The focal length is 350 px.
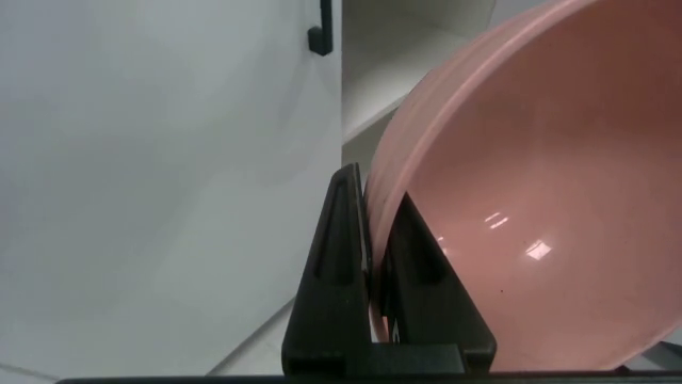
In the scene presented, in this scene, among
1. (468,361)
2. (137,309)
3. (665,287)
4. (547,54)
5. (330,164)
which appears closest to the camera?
(468,361)

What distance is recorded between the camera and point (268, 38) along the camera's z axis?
0.915ft

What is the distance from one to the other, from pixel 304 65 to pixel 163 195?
6.81 inches

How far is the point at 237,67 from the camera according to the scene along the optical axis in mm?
274

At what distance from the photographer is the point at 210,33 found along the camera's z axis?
0.789 feet

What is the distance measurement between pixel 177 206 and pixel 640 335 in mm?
327

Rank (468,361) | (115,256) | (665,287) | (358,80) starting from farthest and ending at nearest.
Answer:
(358,80)
(115,256)
(665,287)
(468,361)

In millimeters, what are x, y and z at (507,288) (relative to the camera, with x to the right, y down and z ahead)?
(75, 40, 153)

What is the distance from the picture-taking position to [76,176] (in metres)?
0.232

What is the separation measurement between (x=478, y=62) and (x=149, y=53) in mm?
217

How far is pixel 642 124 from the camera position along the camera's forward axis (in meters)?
0.126

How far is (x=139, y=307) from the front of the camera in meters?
0.365

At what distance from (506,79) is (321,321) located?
0.339ft

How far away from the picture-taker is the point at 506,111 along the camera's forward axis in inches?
5.10

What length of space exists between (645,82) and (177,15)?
24.2 centimetres

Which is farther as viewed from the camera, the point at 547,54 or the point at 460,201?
the point at 460,201

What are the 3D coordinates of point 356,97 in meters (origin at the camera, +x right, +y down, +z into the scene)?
(0.030, -0.165, 0.570)

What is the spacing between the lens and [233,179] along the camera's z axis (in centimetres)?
35.2

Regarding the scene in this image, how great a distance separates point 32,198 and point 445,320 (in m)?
0.266

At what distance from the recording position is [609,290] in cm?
14.6

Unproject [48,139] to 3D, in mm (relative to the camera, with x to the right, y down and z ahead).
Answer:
(-173, -36, 206)

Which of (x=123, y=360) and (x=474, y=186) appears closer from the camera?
(x=474, y=186)
